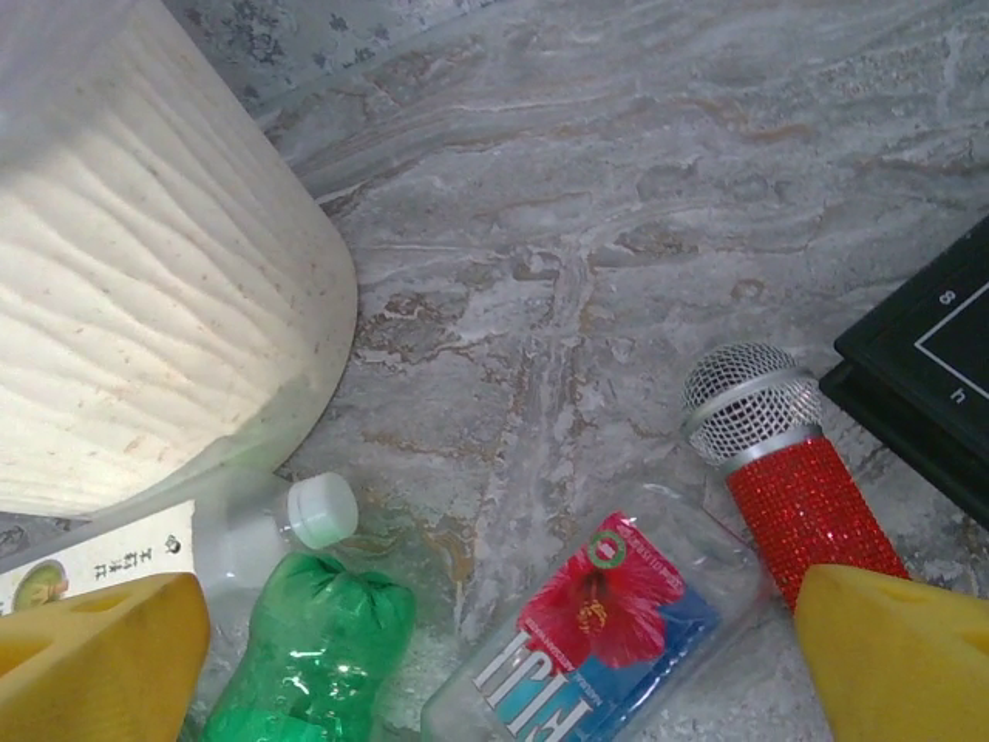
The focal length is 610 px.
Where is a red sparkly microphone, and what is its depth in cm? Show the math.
Position in the image: (750, 401)
Edges: (735, 500), (837, 451)
Apparent span = √((837 − 735)² + (500 − 451)²) = 113 px
True span ≈ 3.8 cm
Distance = focal length × true span / apparent span = 610 × 3.8 / 113 = 20.5 cm
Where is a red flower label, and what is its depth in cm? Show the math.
Position in the image: (595, 609)
Edges: (557, 669), (662, 556)
Apparent span = √((662 − 557)² + (669 − 556)²) = 154 px
True span ≈ 4.9 cm
Distance = focal length × true span / apparent span = 610 × 4.9 / 154 = 19.4 cm
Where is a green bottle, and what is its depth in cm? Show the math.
Position in the image: (331, 626)
Edges: (249, 640), (377, 693)
Apparent span = √((377 − 249)² + (693 − 640)²) = 139 px
True span ≈ 5.2 cm
Distance = focal length × true span / apparent span = 610 × 5.2 / 139 = 22.8 cm
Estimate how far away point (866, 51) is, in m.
0.305
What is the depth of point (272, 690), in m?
0.211
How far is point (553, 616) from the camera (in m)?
0.196
